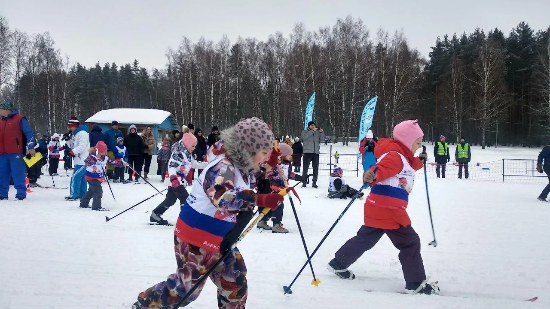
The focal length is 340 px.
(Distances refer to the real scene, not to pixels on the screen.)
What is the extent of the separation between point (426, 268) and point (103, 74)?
59286 millimetres

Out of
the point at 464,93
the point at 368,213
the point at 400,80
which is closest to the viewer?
the point at 368,213

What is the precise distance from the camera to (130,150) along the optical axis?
10961mm

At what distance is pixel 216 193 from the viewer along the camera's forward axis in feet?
5.97

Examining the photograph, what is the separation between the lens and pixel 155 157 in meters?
13.2

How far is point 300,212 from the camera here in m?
6.71

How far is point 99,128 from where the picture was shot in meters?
8.74

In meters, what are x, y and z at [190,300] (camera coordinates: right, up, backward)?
(-0.54, -0.93, -2.16)

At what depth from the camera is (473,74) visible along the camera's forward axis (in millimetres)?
32938

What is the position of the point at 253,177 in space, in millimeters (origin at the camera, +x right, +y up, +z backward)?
(-136, -144, -2160)

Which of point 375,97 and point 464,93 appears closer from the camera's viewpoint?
point 375,97

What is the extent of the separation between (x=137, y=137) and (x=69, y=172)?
4.27 meters

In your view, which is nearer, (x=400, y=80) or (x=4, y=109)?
(x=4, y=109)

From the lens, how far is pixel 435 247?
449 centimetres

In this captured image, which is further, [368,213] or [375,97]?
[375,97]

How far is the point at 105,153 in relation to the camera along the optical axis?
22.4 feet

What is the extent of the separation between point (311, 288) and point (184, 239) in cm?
165

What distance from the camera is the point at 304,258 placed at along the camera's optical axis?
4.07 meters

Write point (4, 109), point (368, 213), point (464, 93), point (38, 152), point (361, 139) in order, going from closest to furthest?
point (368, 213)
point (4, 109)
point (38, 152)
point (361, 139)
point (464, 93)

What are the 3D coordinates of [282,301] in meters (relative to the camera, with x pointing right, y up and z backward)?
(0.07, -1.28, -2.93)

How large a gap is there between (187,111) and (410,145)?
93.1ft

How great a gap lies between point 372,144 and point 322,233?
512 cm

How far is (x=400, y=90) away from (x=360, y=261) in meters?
27.3
